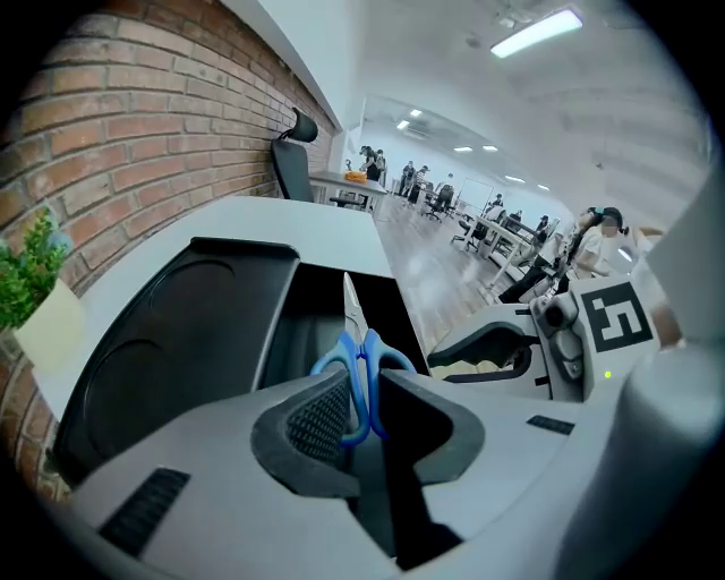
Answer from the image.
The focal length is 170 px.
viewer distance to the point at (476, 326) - 14.5 centimetres
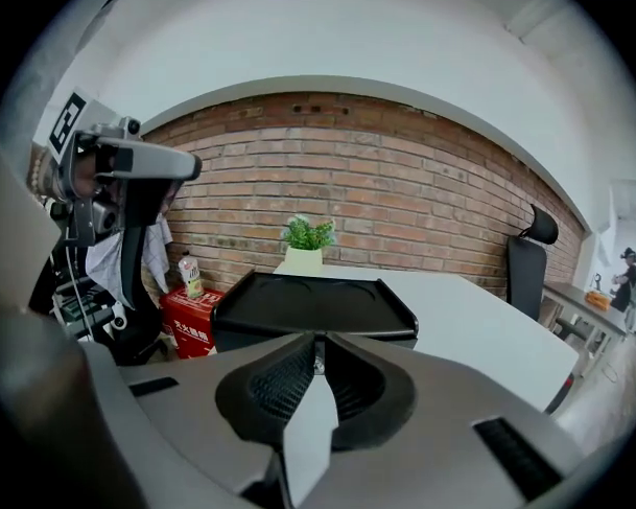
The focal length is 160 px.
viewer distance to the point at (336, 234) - 64.2 centimetres
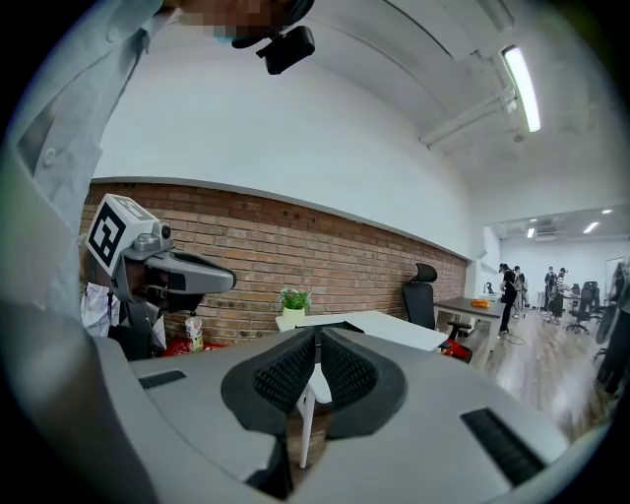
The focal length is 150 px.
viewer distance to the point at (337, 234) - 108.1 centimetres
